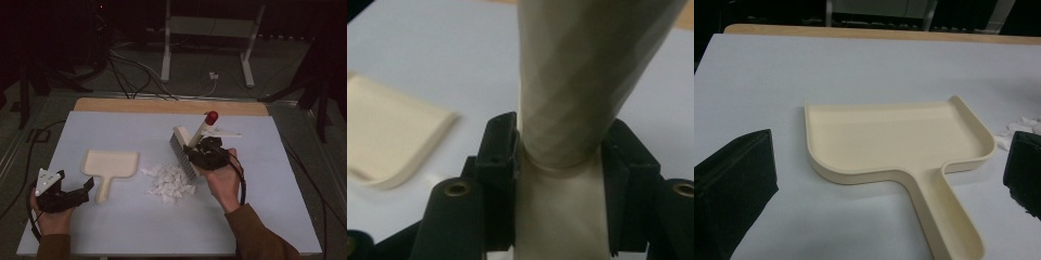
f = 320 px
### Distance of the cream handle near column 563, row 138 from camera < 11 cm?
Yes.

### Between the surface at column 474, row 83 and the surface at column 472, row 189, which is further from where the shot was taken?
surface at column 474, row 83

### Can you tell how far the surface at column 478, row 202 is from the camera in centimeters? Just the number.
6.9

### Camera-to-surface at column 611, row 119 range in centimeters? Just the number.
7.1

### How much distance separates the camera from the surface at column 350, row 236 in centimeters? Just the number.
6.2

